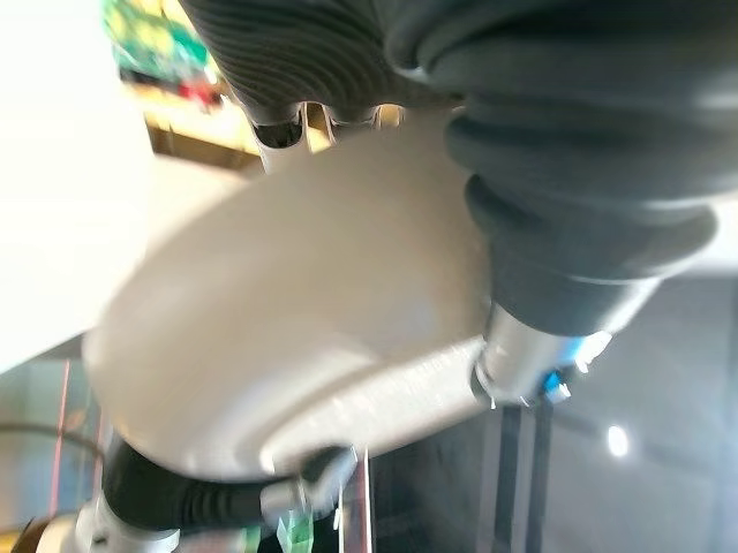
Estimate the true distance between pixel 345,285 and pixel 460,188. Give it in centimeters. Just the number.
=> 3.7
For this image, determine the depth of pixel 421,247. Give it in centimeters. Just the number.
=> 9.1
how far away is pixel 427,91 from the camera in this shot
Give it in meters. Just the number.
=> 0.085
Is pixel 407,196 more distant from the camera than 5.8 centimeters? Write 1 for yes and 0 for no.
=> 1
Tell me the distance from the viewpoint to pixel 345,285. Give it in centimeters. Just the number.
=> 9.4
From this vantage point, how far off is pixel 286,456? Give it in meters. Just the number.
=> 0.204
